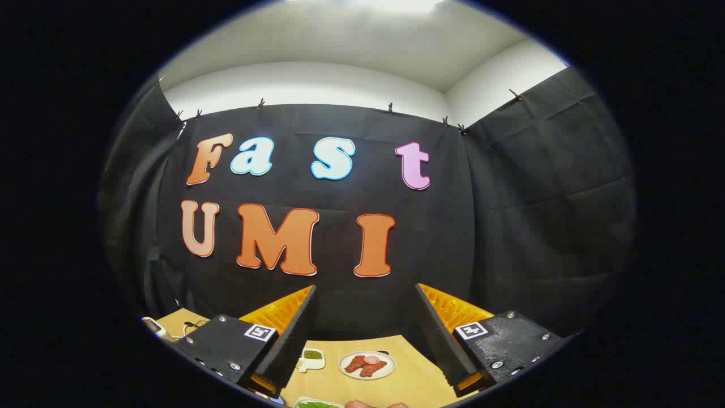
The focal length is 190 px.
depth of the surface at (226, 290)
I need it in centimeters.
57.1

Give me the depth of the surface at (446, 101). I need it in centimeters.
159.2

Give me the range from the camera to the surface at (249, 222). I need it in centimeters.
65.4

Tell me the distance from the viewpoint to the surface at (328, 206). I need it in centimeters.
74.0

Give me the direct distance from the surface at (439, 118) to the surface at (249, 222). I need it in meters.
1.763

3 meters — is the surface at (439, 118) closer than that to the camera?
yes

